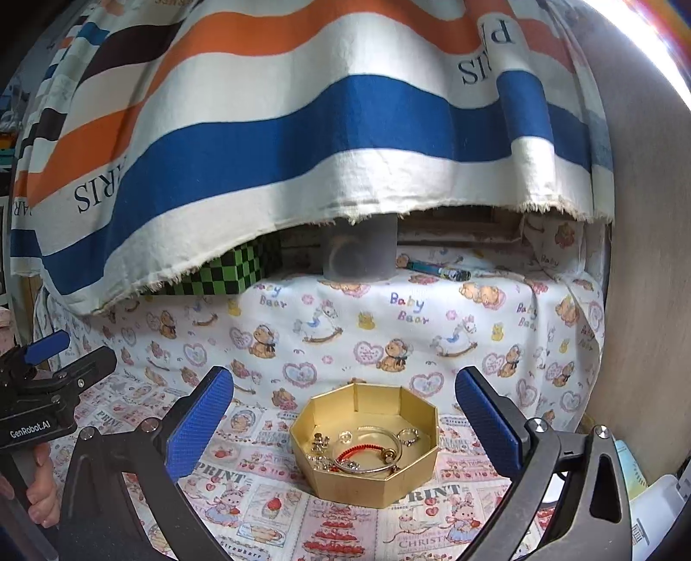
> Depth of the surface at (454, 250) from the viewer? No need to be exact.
~0.32 m
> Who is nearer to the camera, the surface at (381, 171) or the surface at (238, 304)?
the surface at (381, 171)
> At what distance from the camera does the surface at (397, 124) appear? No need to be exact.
~0.17 m
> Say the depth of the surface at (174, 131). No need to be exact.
~0.15 m
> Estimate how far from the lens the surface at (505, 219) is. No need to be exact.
~0.35 m
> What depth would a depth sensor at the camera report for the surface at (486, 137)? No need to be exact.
~0.21 m
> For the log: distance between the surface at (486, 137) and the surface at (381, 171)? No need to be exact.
~0.15 m
